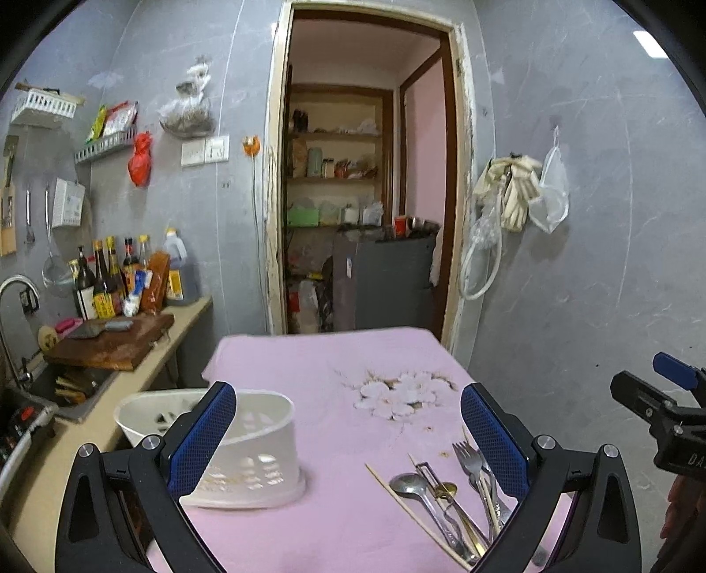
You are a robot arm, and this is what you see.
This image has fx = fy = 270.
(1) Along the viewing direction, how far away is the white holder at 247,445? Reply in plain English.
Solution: The range from the camera to the white holder at 247,445 is 19 centimeters.
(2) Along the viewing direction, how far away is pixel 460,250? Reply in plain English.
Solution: The range from the camera to pixel 460,250 is 99 centimeters.
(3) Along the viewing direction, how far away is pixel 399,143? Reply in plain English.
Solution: The range from the camera to pixel 399,143 is 180 centimeters.
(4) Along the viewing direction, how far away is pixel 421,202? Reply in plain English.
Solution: The range from the camera to pixel 421,202 is 165 centimeters.
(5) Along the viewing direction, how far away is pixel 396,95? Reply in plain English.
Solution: The range from the camera to pixel 396,95 is 168 centimeters.
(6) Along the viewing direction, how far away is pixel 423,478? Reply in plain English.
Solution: The range from the camera to pixel 423,478 is 27 centimeters.
